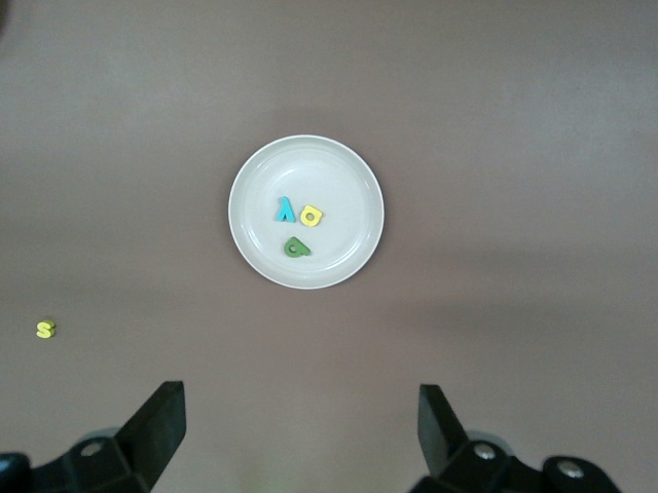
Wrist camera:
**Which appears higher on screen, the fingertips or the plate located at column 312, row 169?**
the plate located at column 312, row 169

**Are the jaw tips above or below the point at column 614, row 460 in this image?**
above

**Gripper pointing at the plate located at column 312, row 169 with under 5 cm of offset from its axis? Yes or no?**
no

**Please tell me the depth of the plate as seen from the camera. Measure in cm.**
about 51.4 cm

